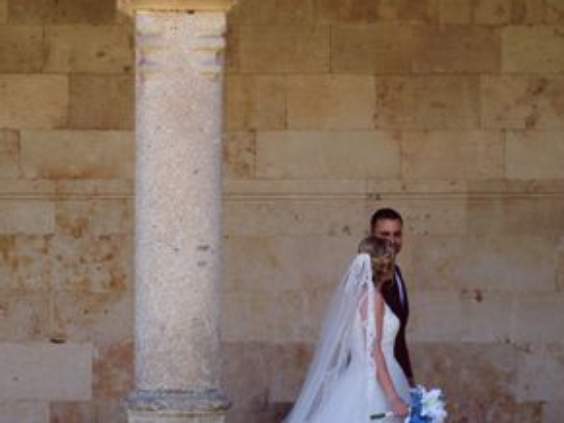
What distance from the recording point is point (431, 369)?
12.1 metres

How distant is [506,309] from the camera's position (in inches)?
476

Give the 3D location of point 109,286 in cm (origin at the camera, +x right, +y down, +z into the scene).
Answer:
(-85, 37, 1199)

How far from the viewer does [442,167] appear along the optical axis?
12104mm

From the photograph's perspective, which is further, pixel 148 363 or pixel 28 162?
pixel 28 162

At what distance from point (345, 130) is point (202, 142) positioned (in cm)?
267

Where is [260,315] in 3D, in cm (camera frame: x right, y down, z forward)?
(-10, 51, 1202)

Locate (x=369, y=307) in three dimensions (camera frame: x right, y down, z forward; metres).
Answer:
(0.37, 0.40, 10.35)

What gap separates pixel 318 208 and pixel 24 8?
175 cm

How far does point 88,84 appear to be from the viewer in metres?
12.0

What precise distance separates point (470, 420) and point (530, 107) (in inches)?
61.6

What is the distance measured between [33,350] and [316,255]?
146cm

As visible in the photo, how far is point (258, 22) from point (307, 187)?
846mm

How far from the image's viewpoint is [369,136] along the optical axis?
12.1 meters

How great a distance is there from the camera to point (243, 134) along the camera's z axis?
475 inches

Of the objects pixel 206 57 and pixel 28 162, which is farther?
pixel 28 162

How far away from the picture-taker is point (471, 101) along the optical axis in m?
12.1

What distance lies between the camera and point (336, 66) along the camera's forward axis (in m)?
12.1

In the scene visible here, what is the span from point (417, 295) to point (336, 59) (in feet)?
4.03

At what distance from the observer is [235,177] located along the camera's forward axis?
39.6ft

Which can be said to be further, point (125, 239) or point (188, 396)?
point (125, 239)
